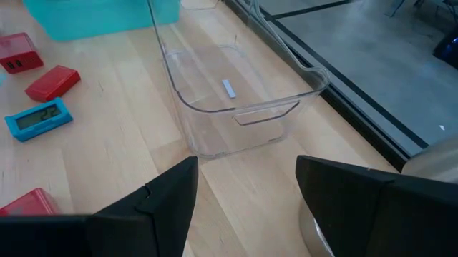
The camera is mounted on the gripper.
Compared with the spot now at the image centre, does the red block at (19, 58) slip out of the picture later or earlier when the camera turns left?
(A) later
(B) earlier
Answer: (A) later
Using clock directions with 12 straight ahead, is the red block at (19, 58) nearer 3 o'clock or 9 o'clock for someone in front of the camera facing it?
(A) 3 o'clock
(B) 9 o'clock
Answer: (A) 3 o'clock
